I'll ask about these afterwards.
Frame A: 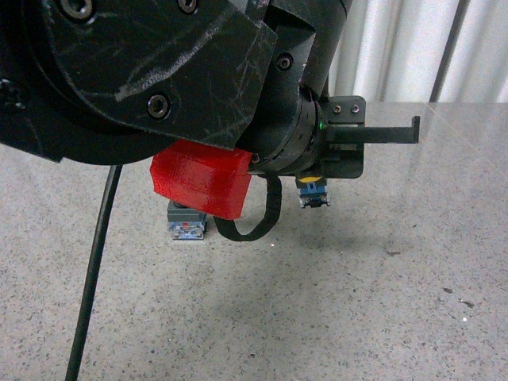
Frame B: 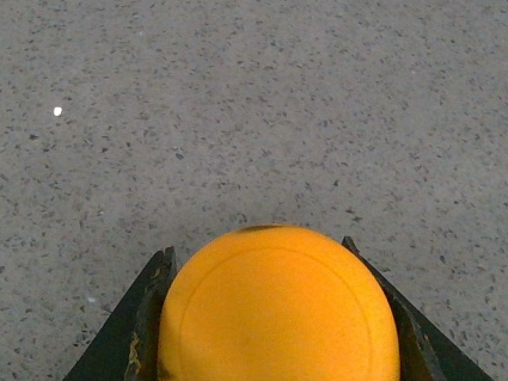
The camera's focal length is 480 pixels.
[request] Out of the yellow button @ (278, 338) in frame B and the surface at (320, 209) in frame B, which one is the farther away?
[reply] the surface at (320, 209) in frame B
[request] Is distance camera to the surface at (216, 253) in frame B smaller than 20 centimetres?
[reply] yes
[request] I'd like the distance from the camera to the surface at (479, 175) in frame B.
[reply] 22.9 centimetres
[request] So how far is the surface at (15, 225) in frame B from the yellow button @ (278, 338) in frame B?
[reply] 13.7 centimetres
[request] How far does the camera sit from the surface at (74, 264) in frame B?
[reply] 17.2 centimetres
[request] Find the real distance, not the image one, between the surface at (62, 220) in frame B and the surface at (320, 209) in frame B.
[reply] 10.4 centimetres
